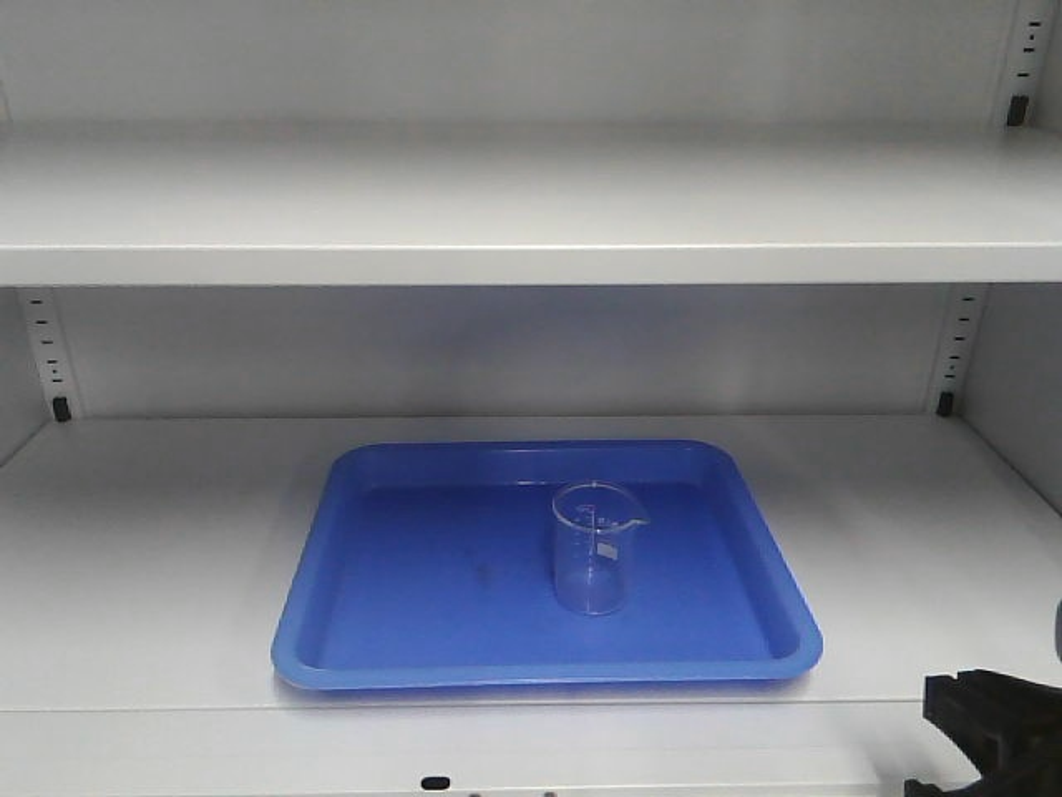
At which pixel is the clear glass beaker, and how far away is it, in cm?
(589, 567), 58.9 cm
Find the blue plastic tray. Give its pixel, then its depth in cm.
(417, 568), 59.6 cm
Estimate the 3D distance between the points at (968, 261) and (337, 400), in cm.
58.8
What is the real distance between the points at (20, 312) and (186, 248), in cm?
47.5
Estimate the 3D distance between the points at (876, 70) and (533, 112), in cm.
29.2
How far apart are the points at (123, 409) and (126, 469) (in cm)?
11.0
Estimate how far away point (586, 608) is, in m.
0.560
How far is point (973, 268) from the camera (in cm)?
38.3
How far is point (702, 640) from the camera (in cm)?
53.4
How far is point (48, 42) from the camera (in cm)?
66.2
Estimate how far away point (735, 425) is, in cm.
79.0
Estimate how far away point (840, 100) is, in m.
0.704
